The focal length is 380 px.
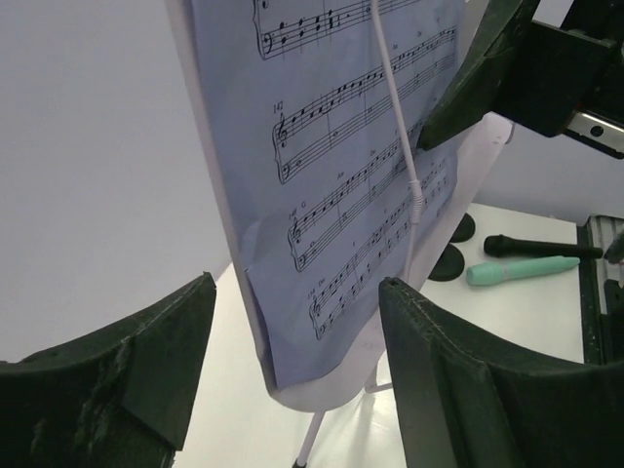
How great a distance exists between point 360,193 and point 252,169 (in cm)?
7.5

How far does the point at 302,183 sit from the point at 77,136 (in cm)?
46.3

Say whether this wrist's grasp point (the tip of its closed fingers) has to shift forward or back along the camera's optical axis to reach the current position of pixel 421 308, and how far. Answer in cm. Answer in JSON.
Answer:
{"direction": "back", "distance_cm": 4.3}

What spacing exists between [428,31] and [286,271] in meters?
0.143

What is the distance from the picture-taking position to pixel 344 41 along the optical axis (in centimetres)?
13.6

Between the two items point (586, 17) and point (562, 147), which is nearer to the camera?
point (586, 17)

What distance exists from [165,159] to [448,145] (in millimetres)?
496

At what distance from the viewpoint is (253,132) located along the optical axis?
0.375 feet

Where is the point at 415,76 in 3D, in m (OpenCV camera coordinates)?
(0.051, -0.082, 0.192)

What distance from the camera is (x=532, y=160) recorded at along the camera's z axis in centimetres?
86.1

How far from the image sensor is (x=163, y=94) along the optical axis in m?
0.588

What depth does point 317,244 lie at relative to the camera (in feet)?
0.532

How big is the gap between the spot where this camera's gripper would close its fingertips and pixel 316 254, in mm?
20

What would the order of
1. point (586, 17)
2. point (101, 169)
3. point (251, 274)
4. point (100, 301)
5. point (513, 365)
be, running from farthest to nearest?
1. point (100, 301)
2. point (101, 169)
3. point (586, 17)
4. point (251, 274)
5. point (513, 365)

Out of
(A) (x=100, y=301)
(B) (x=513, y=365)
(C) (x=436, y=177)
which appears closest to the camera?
(B) (x=513, y=365)

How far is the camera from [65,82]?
0.452m

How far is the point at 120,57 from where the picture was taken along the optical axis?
0.509 m

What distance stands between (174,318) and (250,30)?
80 millimetres

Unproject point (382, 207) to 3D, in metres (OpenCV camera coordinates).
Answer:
(0.037, -0.017, 0.206)

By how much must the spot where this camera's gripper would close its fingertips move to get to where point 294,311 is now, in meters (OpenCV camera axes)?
(-0.002, 0.012, 0.014)

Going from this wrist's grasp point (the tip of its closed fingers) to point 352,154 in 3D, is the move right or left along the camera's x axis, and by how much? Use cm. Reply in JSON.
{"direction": "right", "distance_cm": 2.3}

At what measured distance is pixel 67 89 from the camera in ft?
1.494

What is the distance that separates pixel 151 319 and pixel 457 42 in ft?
0.742

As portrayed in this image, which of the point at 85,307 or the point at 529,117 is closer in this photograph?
the point at 529,117

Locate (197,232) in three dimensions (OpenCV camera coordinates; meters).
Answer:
(-0.229, -0.012, 0.747)

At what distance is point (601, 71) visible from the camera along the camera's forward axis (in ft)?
0.618

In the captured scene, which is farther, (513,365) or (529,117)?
(529,117)
